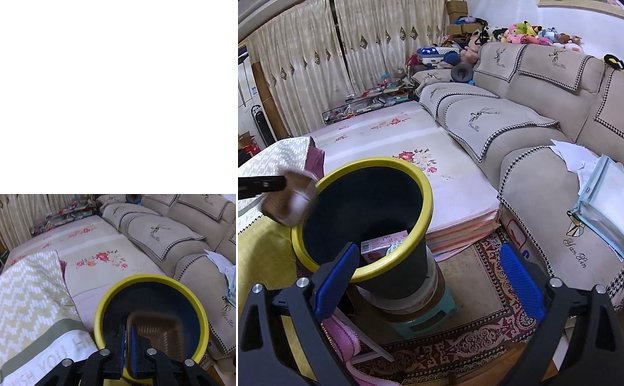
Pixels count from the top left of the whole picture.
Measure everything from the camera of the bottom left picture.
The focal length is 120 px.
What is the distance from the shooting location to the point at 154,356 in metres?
0.067

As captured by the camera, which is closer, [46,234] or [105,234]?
[105,234]

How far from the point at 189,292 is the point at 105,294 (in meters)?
0.192

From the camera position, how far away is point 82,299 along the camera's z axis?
0.816m

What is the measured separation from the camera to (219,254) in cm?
71.4

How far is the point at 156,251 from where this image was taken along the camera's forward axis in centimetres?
87.2

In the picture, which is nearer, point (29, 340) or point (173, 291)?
point (29, 340)

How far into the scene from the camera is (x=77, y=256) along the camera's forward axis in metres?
1.128

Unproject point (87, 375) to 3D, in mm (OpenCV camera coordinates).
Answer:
(-17, 44, 51)

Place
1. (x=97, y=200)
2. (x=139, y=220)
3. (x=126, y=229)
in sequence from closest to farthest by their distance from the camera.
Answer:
1. (x=139, y=220)
2. (x=126, y=229)
3. (x=97, y=200)

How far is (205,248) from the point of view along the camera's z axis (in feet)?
2.563

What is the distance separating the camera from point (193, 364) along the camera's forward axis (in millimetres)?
54

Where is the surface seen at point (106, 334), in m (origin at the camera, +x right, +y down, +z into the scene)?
(-0.022, 0.086, 0.222)

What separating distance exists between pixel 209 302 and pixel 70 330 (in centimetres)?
70.8

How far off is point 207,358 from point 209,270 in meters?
0.658

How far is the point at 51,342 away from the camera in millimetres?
144

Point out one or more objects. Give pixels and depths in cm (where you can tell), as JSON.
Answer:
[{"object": "brown ribbed plastic tray", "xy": [157, 333]}, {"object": "zigzag blanket", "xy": [19, 291]}, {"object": "flowered mat", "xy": [96, 252], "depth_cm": 115.0}]

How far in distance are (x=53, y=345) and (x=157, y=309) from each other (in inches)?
10.01
